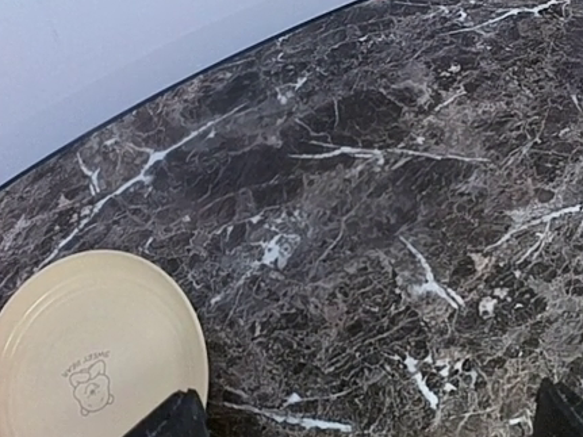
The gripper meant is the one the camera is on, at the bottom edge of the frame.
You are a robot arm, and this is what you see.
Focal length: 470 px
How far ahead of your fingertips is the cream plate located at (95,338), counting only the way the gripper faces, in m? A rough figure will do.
0.15
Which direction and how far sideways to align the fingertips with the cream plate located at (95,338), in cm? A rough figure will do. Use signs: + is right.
-20
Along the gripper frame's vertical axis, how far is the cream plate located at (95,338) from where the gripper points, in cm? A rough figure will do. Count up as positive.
-14
